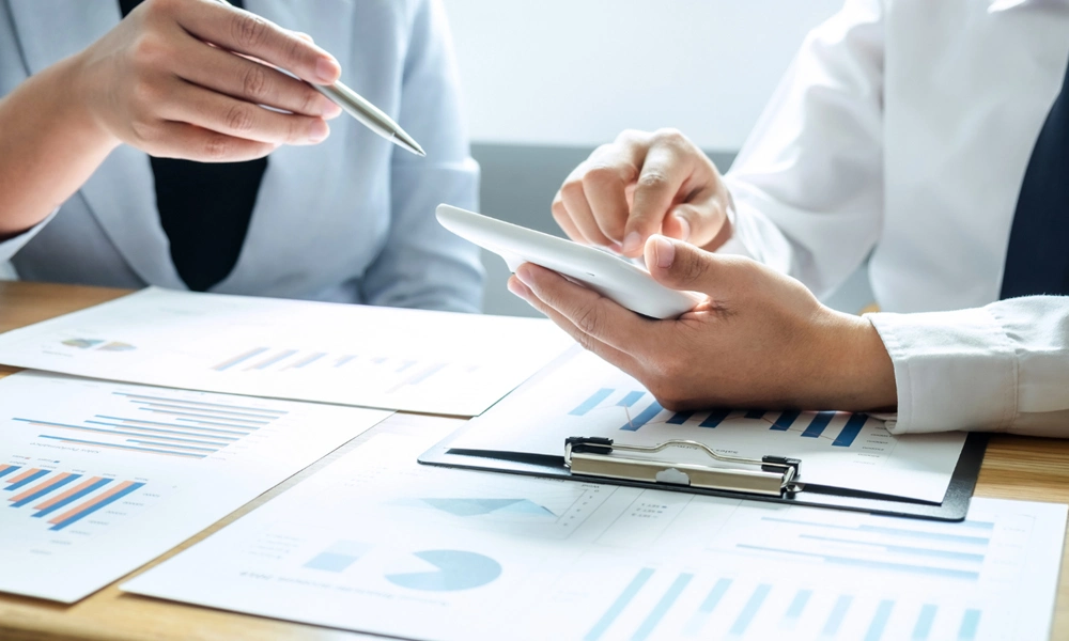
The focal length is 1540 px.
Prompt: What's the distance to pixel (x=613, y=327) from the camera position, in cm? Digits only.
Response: 68.2

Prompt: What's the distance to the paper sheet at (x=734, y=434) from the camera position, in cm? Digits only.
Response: 66.5

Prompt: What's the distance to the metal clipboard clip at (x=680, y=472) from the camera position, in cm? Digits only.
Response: 61.3

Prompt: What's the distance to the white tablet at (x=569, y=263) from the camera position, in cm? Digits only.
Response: 64.4

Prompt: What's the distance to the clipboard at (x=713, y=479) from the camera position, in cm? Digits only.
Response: 60.9

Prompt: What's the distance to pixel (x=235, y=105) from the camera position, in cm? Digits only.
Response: 75.5

